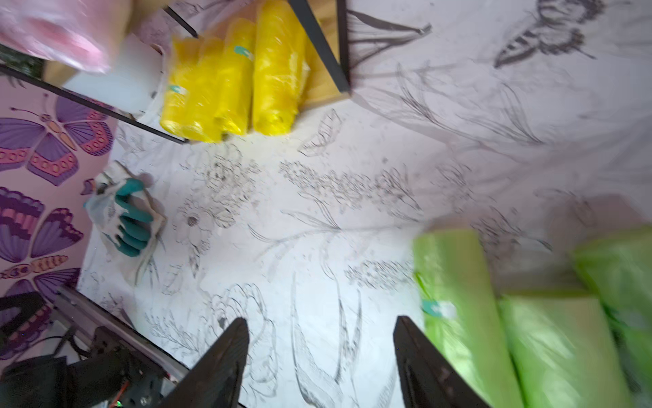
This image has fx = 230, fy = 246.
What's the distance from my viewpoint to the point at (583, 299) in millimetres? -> 139 millimeters
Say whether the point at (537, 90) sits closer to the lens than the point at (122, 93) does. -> yep
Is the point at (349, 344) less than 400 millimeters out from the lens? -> yep
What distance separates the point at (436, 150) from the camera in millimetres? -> 227 millimeters
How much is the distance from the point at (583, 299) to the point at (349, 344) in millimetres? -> 180 millimeters
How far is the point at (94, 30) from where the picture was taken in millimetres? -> 140 millimeters
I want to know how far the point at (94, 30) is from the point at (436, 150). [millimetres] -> 273 millimeters
